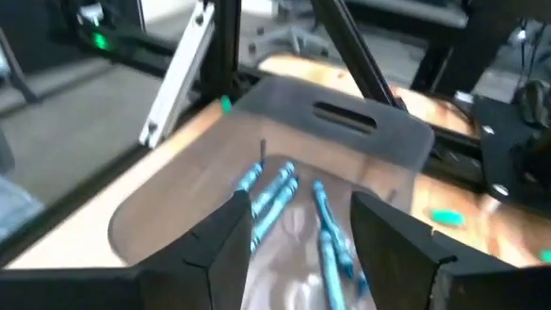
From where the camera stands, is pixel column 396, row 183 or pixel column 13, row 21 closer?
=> Pixel column 396, row 183 is nearer the lens.
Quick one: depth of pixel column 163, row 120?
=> 11.9 in from the camera.
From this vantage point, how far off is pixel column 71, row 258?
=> The depth is 8.0 in.
